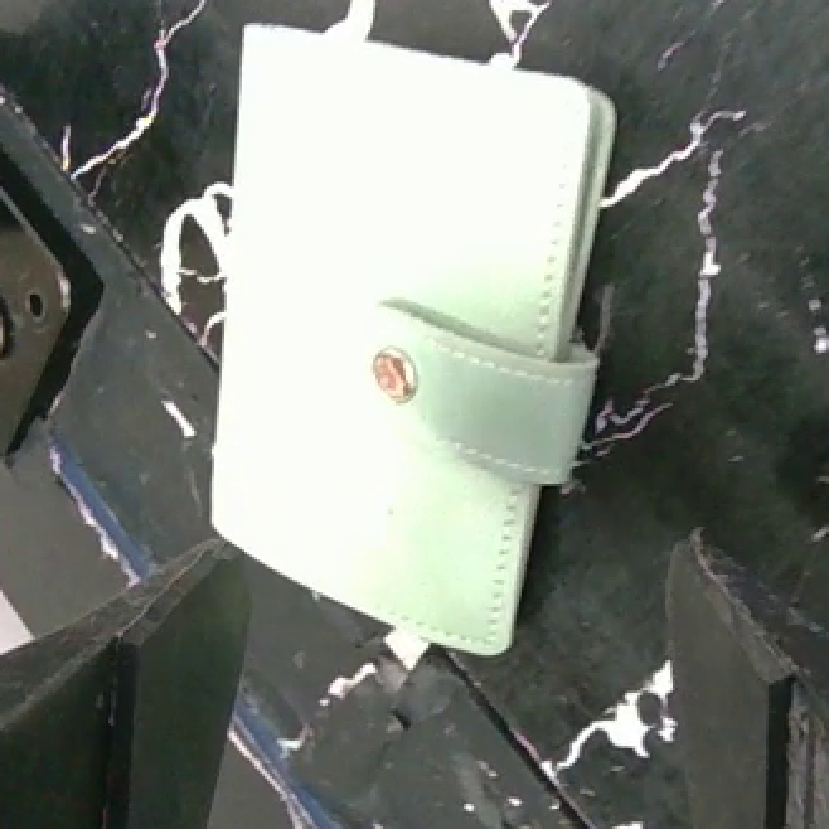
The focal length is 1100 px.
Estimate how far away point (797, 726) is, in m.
0.085
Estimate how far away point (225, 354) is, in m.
0.224
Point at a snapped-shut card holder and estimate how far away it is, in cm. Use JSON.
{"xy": [406, 374], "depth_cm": 19.0}
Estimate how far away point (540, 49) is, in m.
0.184
